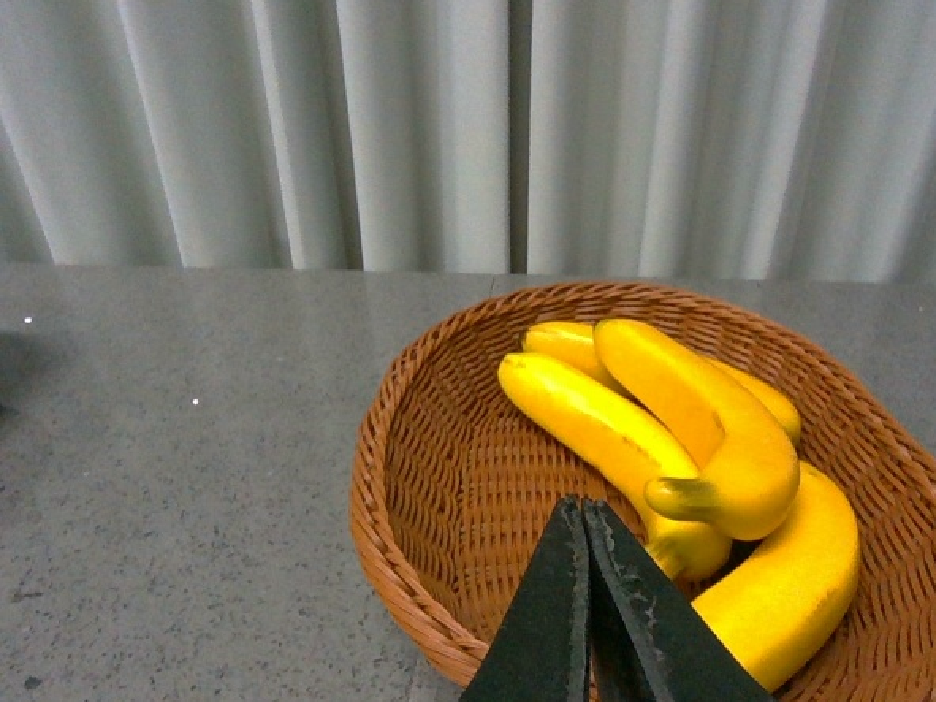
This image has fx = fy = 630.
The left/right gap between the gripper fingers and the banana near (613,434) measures 5 cm to the right.
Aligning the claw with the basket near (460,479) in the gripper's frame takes 4 cm to the left and 16 cm down.
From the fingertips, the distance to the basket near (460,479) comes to 26 cm.
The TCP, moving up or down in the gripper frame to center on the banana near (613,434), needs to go 13 cm down.
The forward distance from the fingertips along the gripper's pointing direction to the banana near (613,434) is 20 cm.
